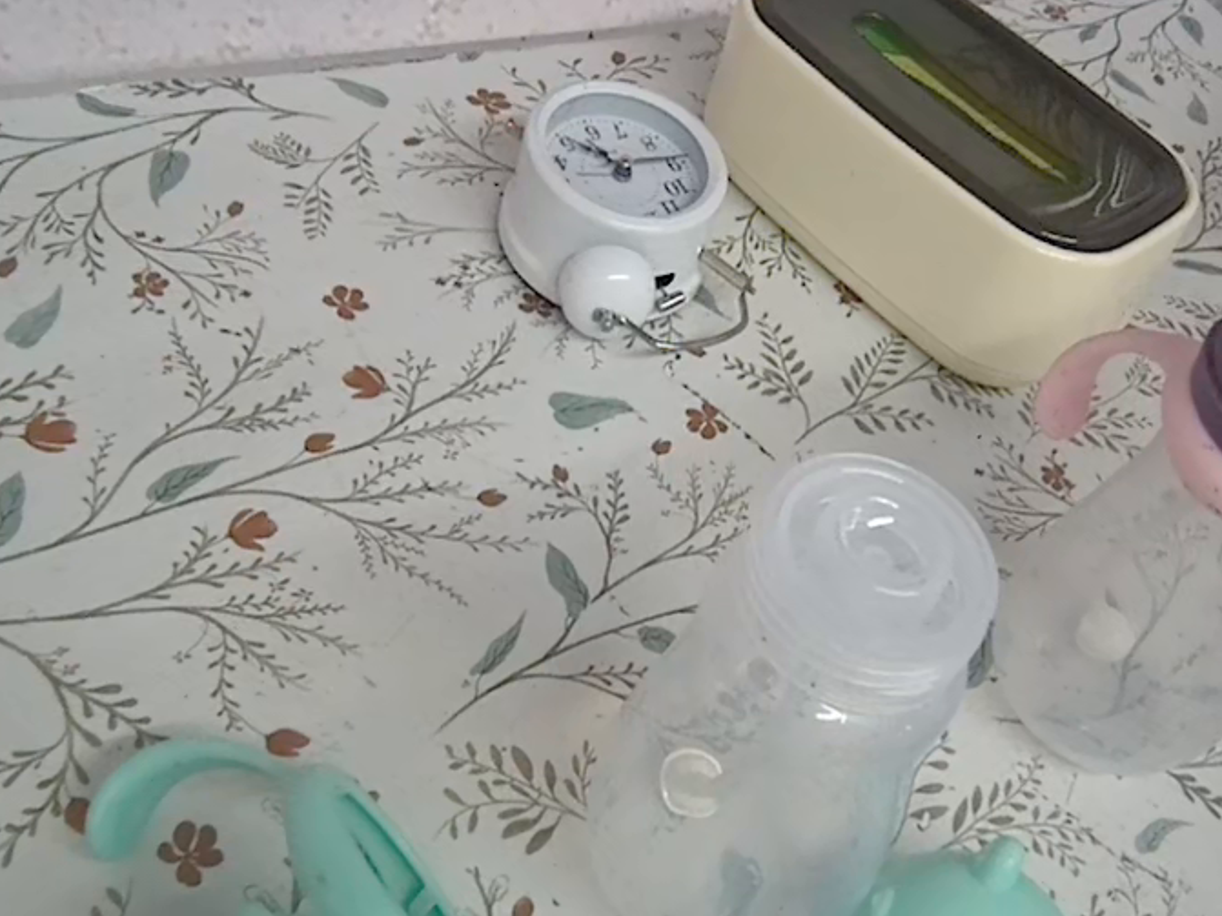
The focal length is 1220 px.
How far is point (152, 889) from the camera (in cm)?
31.7
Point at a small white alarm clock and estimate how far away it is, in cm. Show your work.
Location: (614, 193)
Edges: (503, 197), (715, 223)
Span in the image = √((715 − 503)² + (223 − 197)²) = 214 px
Real span ≈ 7.9 cm
Depth = focal length × real span / span in the image = 1220 × 7.9 / 214 = 45.0 cm
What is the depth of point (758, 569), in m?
0.248
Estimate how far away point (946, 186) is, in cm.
45.6
